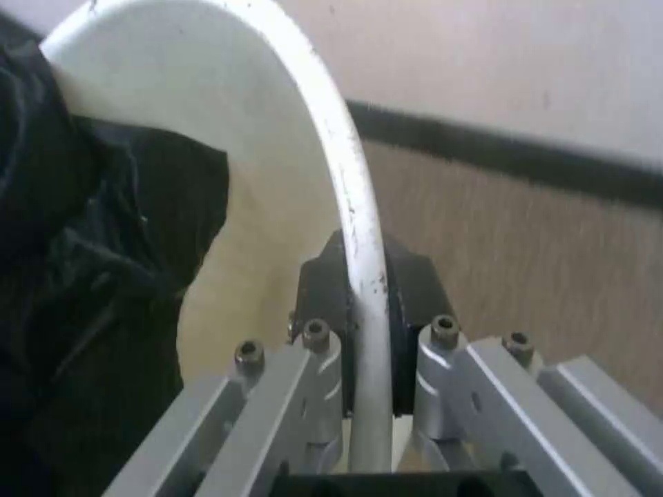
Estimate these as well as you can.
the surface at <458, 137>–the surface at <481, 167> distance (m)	0.041
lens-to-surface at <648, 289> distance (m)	0.331
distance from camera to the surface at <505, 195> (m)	0.390
